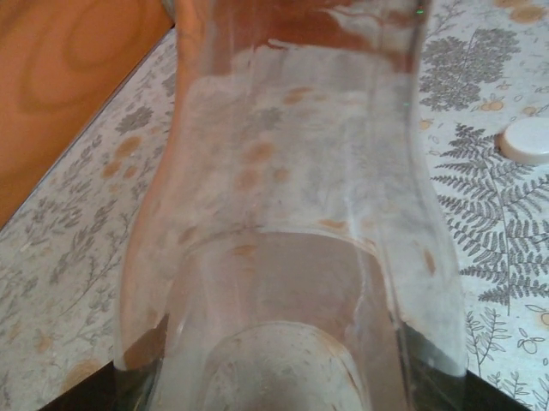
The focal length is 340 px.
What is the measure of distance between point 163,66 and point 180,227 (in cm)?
37.0

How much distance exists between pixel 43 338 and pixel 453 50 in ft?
1.583

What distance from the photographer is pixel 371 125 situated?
31.6 centimetres

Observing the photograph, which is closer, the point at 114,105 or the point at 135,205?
the point at 135,205

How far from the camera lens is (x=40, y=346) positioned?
290 mm

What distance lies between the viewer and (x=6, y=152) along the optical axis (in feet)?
1.534

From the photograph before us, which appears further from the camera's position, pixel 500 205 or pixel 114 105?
pixel 114 105

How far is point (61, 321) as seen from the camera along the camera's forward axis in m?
0.299

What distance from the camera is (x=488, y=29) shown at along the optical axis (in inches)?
13.49

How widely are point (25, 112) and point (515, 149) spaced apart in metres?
0.602

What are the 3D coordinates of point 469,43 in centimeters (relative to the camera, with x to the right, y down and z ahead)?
(20.0, -16.6, 34.0)

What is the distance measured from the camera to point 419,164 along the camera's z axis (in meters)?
0.273

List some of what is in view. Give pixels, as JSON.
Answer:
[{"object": "clear plastic bottle", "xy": [292, 215]}]

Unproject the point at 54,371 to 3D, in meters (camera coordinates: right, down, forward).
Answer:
(-0.180, 0.136, 0.270)

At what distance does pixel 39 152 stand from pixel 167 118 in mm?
223

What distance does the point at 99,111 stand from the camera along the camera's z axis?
55.9 cm

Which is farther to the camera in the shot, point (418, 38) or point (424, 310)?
point (418, 38)

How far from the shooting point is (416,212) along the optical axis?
25.0 centimetres
